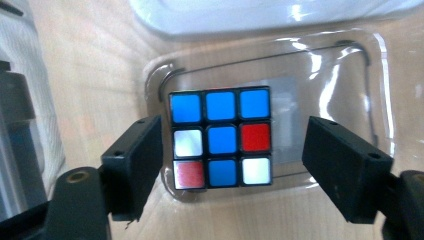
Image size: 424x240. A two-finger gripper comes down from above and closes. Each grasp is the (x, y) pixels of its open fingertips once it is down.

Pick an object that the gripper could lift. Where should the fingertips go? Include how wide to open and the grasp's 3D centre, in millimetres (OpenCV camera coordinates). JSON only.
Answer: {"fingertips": [[162, 133], [277, 129]], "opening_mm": 80, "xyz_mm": [6, 8, 151]}

